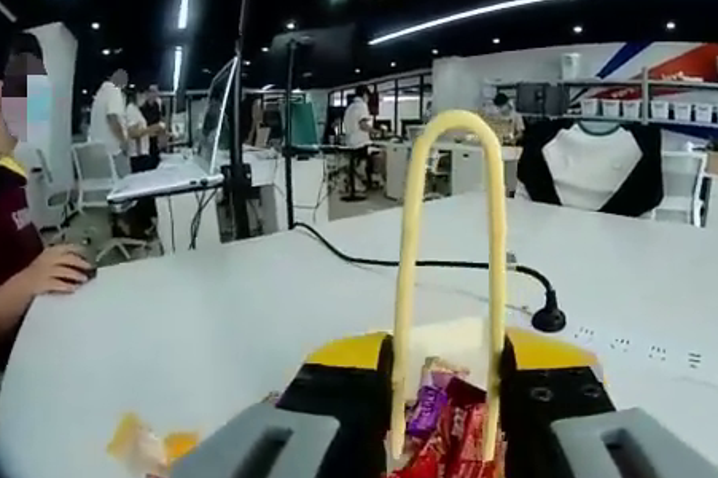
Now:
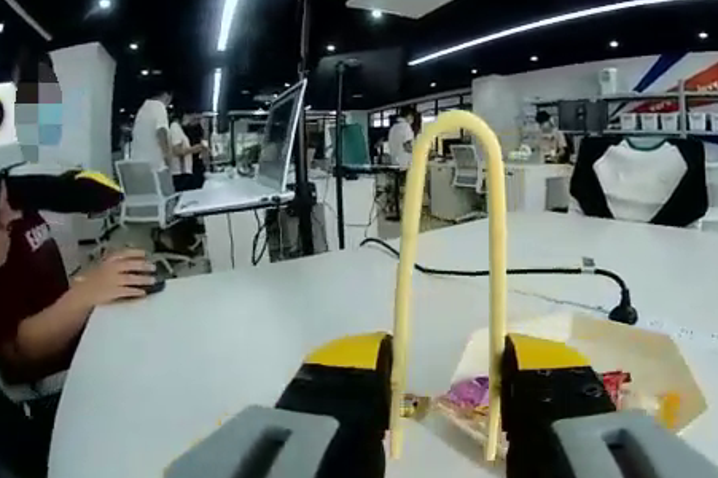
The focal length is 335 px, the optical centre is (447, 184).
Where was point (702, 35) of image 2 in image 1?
[670, 26]
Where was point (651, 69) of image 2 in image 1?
[615, 56]
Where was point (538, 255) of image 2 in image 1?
[472, 243]
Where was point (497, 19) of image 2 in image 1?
[459, 1]
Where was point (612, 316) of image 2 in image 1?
[535, 320]
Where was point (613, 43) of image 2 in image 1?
[577, 29]
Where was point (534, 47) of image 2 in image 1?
[495, 29]
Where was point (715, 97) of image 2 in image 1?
[680, 87]
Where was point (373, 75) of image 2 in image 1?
[323, 53]
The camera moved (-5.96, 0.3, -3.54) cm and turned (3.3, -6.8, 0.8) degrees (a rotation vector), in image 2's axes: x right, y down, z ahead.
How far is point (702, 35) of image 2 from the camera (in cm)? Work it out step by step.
Same point in image 1: (670, 26)
Lens distortion: too large to triangulate
Estimated depth ≈ 339.1 cm
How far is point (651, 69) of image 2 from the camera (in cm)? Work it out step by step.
Same point in image 1: (615, 56)
Lens distortion: too large to triangulate
Estimated depth ≈ 436.1 cm
